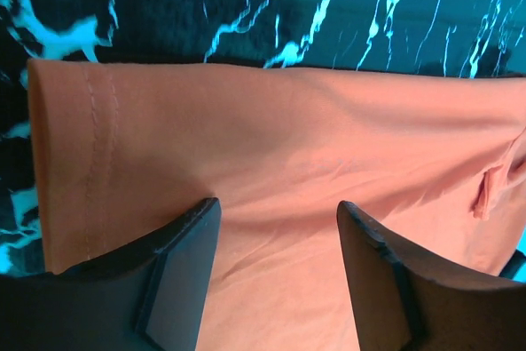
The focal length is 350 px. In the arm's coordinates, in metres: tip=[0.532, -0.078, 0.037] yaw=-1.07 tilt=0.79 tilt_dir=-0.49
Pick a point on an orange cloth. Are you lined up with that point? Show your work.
Orange cloth: at (435, 155)
Spot straight below the gripper: (252, 190)
Offset right in the picture ≈ 0.175 m
Offset up in the picture ≈ -0.032 m, after correcting for the viewing angle (in raw pixels, the point is above the landing spot)
Picture right, in the arm's axes = (cos(yaw), sin(yaw)) = (cos(-1.07), sin(-1.07)) = (0.480, -0.877)
Picture up, in the arm's axes = (-sin(yaw), cos(yaw)) = (0.877, 0.480)
Move = offset right × picture right + offset up × picture up = 0.175 × (0.480, -0.877) + (-0.032) × (0.877, 0.480) = (0.056, -0.169) m
Goal = tip + move = (0.532, -0.078) + (0.056, -0.169) = (0.588, -0.247) m
Distance to move = √(0.056² + (-0.169)²) = 0.178 m
Lined up (within 0.02 m)? 0.178 ≥ 0.02, so no
